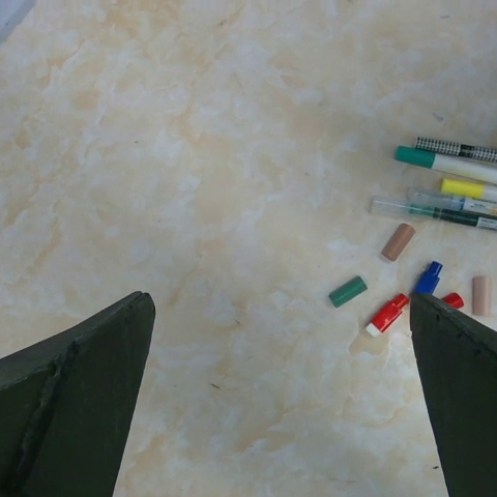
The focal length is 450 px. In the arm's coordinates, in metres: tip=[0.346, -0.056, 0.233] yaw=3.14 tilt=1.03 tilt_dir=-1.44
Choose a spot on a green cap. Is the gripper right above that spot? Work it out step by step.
Green cap: pixel (419, 157)
Where the gripper would land: (337, 310)
Offset right in the picture ~ 0.070 m
Offset up in the picture ~ 0.122 m
Picture right, in the arm's axes = (cos(yaw), sin(yaw)) = (cos(3.14), sin(3.14)) = (-1.000, 0.002)
Picture up, in the arm's axes = (-sin(yaw), cos(yaw)) = (-0.002, -1.000)
Move = offset right * picture right + offset up * picture up = 0.070 * (-1.000, 0.002) + 0.122 * (-0.002, -1.000) = (-0.070, -0.122) m
New position = tip + move = (0.346, -0.056) + (-0.070, -0.122) = (0.276, -0.178) m
Length of the move = sqrt((-0.070)**2 + (-0.122)**2) = 0.141 m
Lined up (within 0.02 m)? 0.141 >= 0.02, so no
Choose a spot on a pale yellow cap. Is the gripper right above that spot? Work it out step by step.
Pale yellow cap: pixel (465, 188)
Where the gripper would land: (337, 310)
Offset right in the picture ~ 0.103 m
Offset up in the picture ~ 0.095 m
Picture right, in the arm's axes = (cos(yaw), sin(yaw)) = (cos(3.14), sin(3.14)) = (-1.000, 0.002)
Picture up, in the arm's axes = (-sin(yaw), cos(yaw)) = (-0.002, -1.000)
Move = offset right * picture right + offset up * picture up = 0.103 * (-1.000, 0.002) + 0.095 * (-0.002, -1.000) = (-0.103, -0.095) m
New position = tip + move = (0.346, -0.056) + (-0.103, -0.095) = (0.243, -0.151) m
Length of the move = sqrt((-0.103)**2 + (-0.095)**2) = 0.140 m
Lined up (within 0.02 m)? 0.140 >= 0.02, so no
